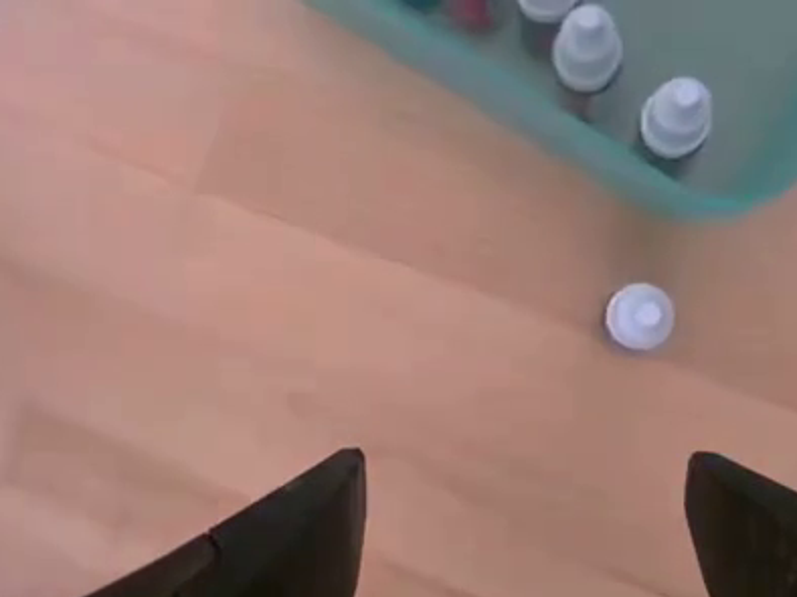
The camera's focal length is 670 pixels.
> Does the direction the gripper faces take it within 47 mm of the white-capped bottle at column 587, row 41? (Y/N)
N.
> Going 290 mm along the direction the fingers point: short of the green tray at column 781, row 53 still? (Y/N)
N.
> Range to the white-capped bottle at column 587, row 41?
The white-capped bottle at column 587, row 41 sits about 161 mm away.
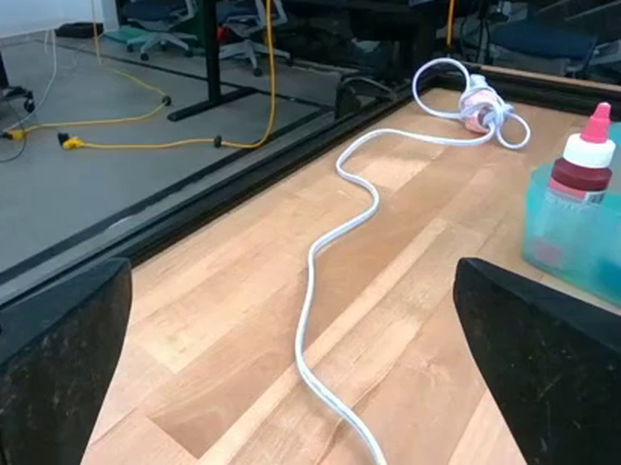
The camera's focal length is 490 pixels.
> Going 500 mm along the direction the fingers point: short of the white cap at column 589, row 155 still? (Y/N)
N.
